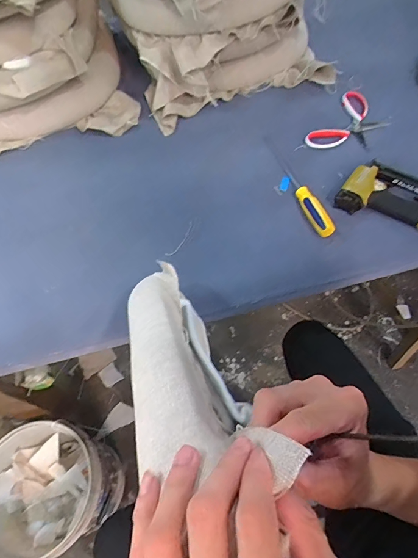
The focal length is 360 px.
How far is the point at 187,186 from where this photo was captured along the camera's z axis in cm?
78.1

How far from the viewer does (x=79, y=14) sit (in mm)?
905

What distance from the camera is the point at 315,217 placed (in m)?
0.669

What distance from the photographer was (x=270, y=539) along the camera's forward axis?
15.0 centimetres

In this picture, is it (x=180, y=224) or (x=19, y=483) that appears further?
(x=19, y=483)

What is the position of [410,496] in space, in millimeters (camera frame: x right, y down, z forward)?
(159, 171, 287)

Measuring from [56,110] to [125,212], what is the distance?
313mm

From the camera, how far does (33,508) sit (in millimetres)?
983

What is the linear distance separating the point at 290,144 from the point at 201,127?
0.653 ft

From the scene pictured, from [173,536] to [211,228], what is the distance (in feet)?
2.101

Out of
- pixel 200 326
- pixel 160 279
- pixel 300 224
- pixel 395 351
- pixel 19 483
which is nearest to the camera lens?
pixel 160 279

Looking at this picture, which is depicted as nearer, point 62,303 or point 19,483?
point 62,303

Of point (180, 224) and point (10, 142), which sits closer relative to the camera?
point (180, 224)

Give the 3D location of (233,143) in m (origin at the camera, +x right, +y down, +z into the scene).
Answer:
(0.052, -0.291, 0.783)

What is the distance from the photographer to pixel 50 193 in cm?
80.5

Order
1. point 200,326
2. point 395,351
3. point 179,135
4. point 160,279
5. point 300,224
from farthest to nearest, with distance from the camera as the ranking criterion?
point 395,351 > point 179,135 > point 300,224 > point 200,326 > point 160,279

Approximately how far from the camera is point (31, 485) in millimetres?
1005

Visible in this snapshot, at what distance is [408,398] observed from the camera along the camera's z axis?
3.957 feet

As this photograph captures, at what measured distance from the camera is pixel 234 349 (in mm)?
1382

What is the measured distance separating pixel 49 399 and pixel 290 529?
3.731ft

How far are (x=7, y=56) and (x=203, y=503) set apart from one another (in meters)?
0.921

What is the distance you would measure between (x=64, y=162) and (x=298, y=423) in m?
0.818

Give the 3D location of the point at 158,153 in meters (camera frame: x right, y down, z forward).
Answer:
(-0.114, -0.280, 0.814)
